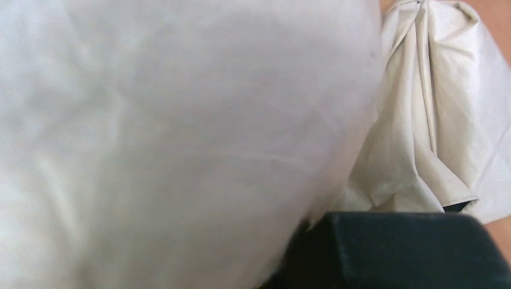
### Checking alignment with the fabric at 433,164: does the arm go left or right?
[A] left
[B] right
[B] right

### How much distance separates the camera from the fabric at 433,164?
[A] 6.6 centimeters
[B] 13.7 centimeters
[B] 13.7 centimeters

